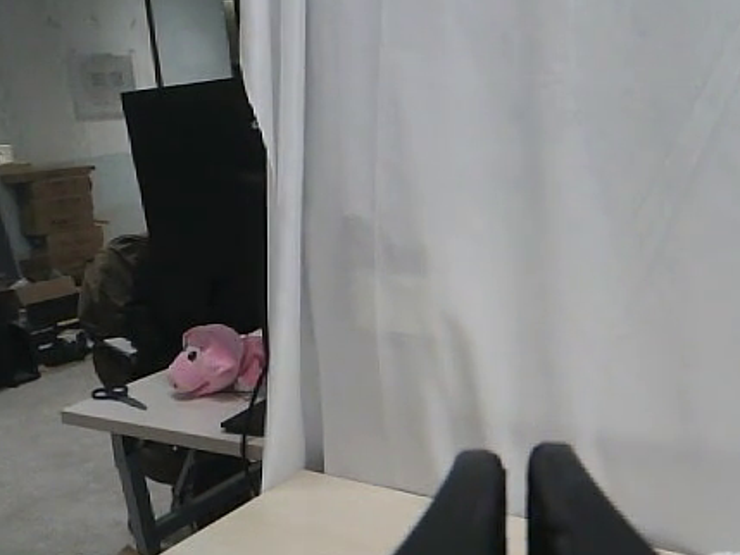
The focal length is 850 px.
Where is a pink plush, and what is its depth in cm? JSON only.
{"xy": [209, 361], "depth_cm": 154.0}
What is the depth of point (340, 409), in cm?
110.2
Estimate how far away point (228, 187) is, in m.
1.687
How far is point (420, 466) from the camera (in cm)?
105.7
